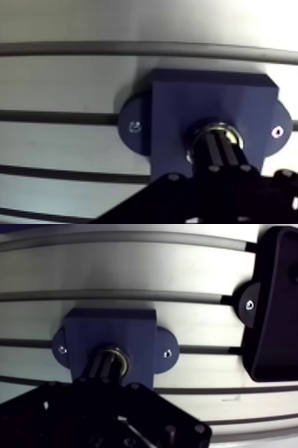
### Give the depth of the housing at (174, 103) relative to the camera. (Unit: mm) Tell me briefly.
About 179 millimetres.

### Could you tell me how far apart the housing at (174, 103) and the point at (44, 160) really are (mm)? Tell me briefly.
Just about 116 millimetres.

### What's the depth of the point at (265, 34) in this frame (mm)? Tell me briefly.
Looks like 182 millimetres.

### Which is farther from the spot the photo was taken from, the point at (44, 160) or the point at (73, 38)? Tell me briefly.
The point at (44, 160) is the more distant one.

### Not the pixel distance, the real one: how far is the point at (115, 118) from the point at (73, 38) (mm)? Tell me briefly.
About 64 millimetres, straight-line.

